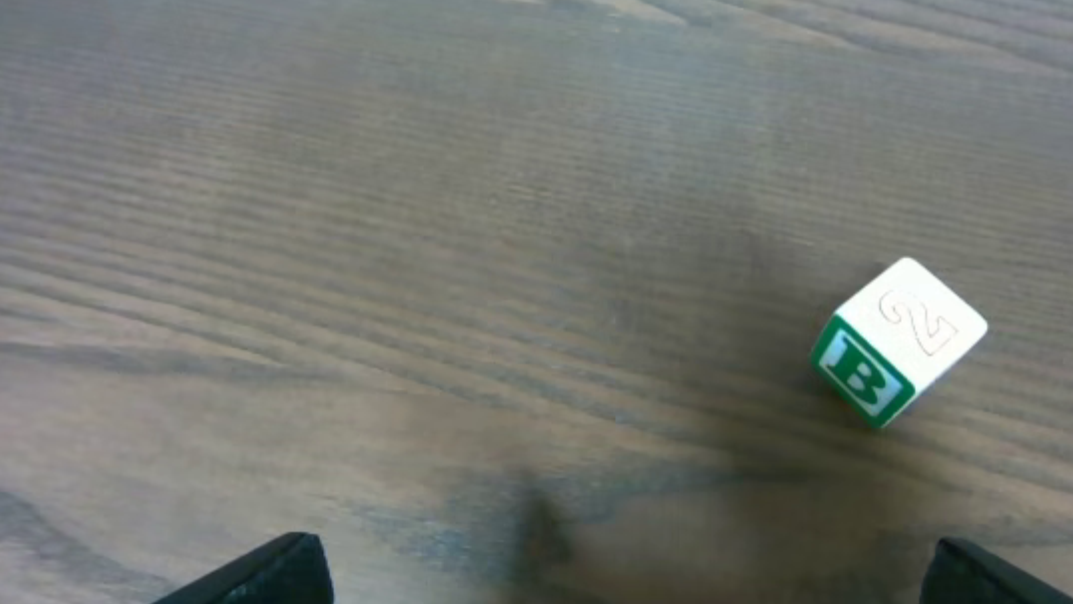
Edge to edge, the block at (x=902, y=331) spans 4 cm.
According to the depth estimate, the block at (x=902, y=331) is 17 cm from the camera.
